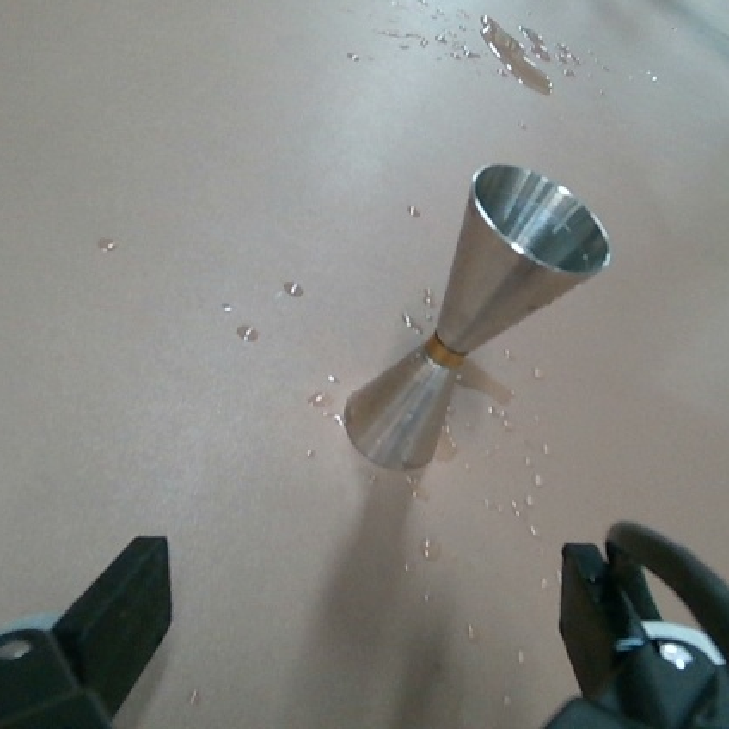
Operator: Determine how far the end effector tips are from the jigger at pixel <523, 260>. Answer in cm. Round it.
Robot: 9 cm
